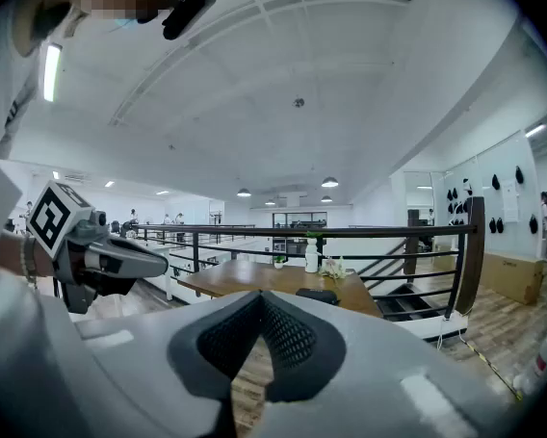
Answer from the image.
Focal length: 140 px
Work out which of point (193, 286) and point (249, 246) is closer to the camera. point (193, 286)
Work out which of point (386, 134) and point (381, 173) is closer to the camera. point (386, 134)
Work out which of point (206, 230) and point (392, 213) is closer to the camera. point (206, 230)
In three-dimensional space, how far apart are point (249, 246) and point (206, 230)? around 5.73 m
